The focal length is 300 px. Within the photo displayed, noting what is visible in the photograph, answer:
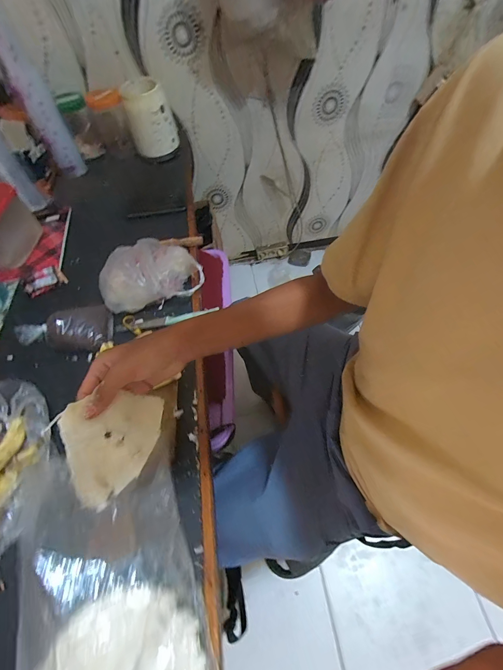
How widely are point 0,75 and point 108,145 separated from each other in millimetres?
269

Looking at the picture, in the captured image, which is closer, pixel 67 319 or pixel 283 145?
pixel 67 319

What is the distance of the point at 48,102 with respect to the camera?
0.777 meters

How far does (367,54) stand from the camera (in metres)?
0.892

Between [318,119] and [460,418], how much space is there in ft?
3.742

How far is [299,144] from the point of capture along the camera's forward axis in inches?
43.10

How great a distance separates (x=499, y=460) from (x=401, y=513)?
0.705 ft

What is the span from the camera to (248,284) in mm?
1448

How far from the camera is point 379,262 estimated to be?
298 mm

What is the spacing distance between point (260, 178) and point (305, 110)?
0.259m

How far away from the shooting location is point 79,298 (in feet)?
2.251

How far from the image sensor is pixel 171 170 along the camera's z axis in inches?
37.13

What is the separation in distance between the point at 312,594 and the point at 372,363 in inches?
31.90

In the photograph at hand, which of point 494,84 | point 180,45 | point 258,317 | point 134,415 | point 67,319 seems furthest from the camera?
point 180,45

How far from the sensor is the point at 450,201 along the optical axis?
209 mm

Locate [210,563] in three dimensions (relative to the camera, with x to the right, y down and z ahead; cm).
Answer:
(-5.3, 29.4, 38.7)

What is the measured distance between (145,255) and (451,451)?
604 mm

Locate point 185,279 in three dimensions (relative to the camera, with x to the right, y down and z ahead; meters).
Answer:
(-0.137, -0.116, 0.626)

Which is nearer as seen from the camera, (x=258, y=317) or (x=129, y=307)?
(x=258, y=317)

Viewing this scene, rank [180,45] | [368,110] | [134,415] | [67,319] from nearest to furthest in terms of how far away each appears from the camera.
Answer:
[134,415] < [67,319] < [180,45] < [368,110]

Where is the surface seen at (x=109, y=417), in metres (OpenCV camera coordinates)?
(-0.152, 0.088, 0.320)

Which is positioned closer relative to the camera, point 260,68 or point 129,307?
point 129,307

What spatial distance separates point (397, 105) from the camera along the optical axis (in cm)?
103.0
